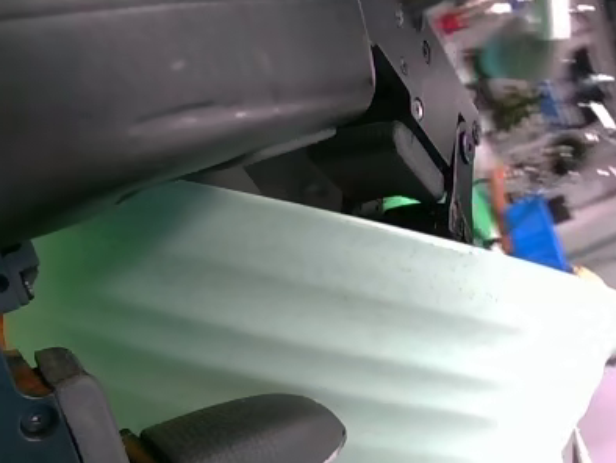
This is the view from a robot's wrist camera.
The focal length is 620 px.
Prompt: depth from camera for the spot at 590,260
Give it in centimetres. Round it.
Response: 138 cm

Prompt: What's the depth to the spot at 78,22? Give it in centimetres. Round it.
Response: 5 cm

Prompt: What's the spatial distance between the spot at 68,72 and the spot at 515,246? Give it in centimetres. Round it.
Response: 100 cm

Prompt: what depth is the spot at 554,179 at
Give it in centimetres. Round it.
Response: 595 cm

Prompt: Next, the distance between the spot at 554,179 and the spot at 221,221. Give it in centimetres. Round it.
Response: 637 cm

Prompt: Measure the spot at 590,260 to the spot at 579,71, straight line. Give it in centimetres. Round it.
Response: 486 cm

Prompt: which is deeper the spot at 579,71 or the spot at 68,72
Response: The spot at 579,71

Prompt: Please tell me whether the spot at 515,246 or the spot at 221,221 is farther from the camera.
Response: The spot at 515,246

